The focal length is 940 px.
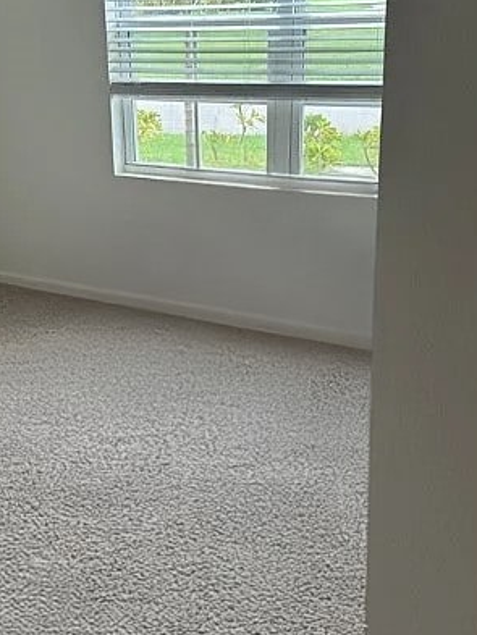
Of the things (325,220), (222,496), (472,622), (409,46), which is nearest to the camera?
(409,46)

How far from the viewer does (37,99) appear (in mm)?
4172

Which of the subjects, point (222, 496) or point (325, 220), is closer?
point (222, 496)

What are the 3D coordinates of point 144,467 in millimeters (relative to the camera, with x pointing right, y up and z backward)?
(-294, -467, -2928)

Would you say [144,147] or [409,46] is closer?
[409,46]

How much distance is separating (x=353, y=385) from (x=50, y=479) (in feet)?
3.96

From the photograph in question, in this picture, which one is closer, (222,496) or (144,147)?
(222,496)

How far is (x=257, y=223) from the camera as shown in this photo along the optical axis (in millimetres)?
3913

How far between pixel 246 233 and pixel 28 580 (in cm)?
195

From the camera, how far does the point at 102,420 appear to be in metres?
3.23

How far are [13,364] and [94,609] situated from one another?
5.15 ft

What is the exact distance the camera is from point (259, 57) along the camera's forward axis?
3692mm

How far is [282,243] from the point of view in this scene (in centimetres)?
389

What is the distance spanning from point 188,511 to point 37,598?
54cm

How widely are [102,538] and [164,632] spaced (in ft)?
1.37

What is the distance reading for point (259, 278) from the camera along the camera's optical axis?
398 cm

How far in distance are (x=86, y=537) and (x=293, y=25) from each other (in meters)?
2.10

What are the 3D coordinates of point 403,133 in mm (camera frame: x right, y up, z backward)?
(222, 250, -1279)

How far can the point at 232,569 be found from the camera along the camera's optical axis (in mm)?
2453

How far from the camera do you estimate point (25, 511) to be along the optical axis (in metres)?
2.69

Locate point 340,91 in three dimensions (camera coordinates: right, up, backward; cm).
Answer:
(39, 86, -358)

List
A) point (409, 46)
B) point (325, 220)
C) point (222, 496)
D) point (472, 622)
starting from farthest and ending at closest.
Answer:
1. point (325, 220)
2. point (222, 496)
3. point (472, 622)
4. point (409, 46)

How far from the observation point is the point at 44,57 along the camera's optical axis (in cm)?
409
